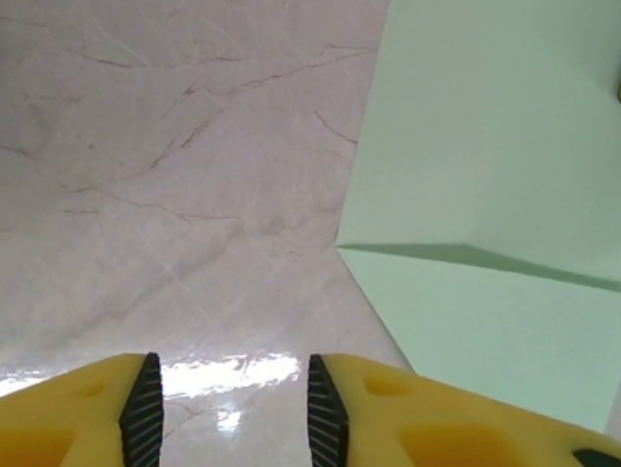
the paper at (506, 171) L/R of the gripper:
right
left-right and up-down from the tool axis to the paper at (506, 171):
right: 3.3 in, then down: 0.8 in
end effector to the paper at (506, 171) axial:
4.0 in
